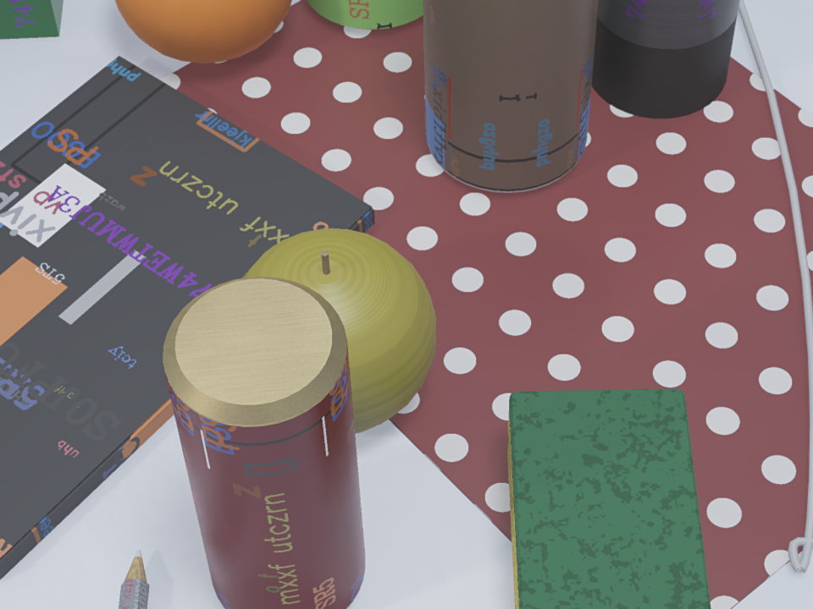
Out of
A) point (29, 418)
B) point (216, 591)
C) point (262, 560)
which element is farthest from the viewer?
point (29, 418)

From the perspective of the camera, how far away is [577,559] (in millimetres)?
575

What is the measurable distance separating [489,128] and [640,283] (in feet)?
0.27

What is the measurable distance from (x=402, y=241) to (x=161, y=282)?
96 millimetres

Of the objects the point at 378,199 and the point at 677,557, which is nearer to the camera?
the point at 677,557

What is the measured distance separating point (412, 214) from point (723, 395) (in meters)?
0.14

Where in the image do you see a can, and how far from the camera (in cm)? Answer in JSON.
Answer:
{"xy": [269, 443], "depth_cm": 50.5}

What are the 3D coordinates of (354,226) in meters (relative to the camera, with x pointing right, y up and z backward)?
(-0.020, 0.031, -0.698)

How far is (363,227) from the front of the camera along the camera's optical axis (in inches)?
27.72

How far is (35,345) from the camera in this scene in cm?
66.5

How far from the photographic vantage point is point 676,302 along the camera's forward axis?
68.2 centimetres

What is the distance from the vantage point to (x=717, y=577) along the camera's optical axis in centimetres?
60.9

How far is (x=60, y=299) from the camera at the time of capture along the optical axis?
678 millimetres

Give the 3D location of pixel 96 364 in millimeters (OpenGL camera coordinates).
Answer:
(-115, -22, -659)

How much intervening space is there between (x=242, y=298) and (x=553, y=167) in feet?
0.73

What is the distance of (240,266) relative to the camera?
0.69 m

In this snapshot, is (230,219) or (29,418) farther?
(230,219)

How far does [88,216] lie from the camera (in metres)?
0.70
